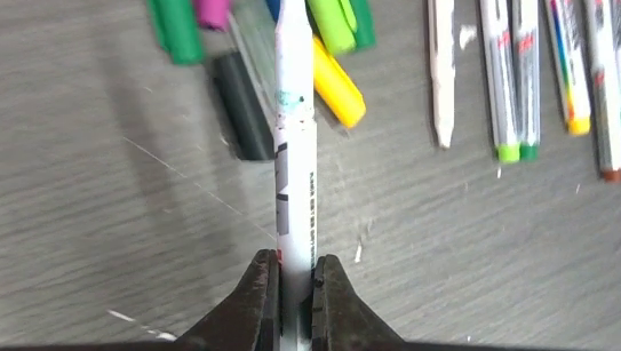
the grey counter seen at (46, 183) range from camera: 16.3 cm
distance between the grey counter seen at (46, 183) and the spot at pixel (343, 231): 11.1 cm
spatial distance the white pen seen at (295, 137) to the spot at pixel (606, 258): 21.5 cm
more remote of the white pen seen at (295, 137) and the spot at pixel (606, 258): The spot at pixel (606, 258)
the spot at pixel (432, 253) camera depth: 21.7 cm
measured depth of the spot at pixel (343, 231): 20.2 cm
more distant of the spot at pixel (491, 24) / the spot at pixel (170, 247): The spot at pixel (491, 24)
the spot at pixel (225, 224) z-depth: 18.5 cm
